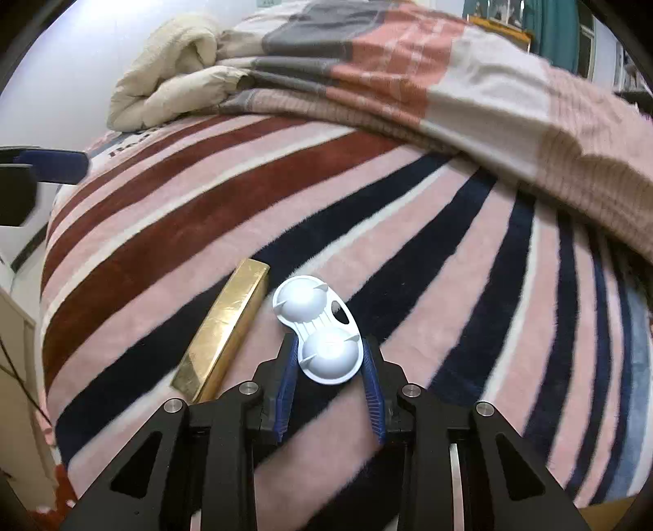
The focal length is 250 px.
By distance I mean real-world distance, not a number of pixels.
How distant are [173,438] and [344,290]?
0.399ft

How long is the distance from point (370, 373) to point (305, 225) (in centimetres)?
12.7

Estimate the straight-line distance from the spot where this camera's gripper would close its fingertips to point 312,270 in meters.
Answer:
0.05

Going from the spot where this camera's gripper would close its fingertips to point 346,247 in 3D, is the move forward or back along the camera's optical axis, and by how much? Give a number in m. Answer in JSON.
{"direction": "forward", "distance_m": 0.045}

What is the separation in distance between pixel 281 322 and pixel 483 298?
0.13 metres

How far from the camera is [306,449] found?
3.81 inches

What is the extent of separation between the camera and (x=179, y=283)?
151mm

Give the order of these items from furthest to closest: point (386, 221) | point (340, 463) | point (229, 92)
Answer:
1. point (229, 92)
2. point (386, 221)
3. point (340, 463)

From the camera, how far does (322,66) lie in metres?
0.29

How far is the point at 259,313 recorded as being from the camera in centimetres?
14.1

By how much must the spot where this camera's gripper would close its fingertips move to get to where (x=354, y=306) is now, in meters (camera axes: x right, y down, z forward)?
(0.016, -0.020, 0.016)

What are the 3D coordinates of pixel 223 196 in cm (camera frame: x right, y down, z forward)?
(-9.5, -7.6, 21.2)

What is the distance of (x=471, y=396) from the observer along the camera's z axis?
0.11 meters

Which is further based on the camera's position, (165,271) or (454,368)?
(165,271)

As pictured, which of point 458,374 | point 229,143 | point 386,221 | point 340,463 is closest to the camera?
point 340,463

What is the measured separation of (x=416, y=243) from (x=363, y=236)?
0.04m

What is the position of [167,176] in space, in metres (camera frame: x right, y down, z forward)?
(-0.192, -0.124, 0.244)

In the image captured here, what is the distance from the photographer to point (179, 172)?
0.811ft

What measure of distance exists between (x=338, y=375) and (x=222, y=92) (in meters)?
0.53

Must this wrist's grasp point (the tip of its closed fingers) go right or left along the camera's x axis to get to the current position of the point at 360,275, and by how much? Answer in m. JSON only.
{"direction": "right", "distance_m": 0.021}

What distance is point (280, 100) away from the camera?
34.8cm

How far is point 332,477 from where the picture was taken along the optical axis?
0.289 feet

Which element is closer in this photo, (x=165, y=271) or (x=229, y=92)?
(x=165, y=271)

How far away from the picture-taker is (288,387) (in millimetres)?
87

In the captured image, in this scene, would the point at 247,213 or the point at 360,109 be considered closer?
the point at 247,213

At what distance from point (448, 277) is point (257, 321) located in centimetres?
12.8

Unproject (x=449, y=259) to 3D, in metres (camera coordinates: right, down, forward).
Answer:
(0.092, -0.014, 0.171)
